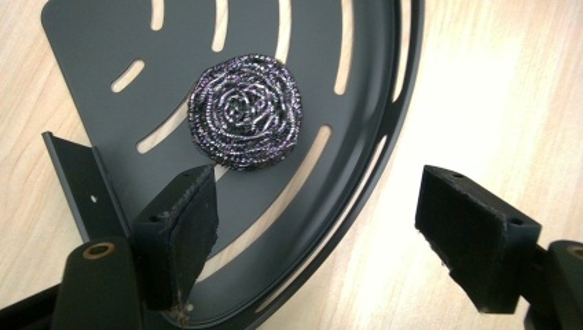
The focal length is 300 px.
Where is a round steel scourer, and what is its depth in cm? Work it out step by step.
Location: (244, 99)
Opposite edges: (245, 55), (245, 169)
Apparent size = 169 - 55 = 114 px
Physical size ≈ 5.6 cm
Depth = focal length · physical size / apparent size = 300 · 5.6 / 114 = 14.7 cm
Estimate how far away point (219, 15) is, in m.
0.19
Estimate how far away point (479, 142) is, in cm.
18.6
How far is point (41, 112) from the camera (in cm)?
17.8
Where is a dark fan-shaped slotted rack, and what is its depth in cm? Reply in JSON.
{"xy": [102, 35], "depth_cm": 18.4}
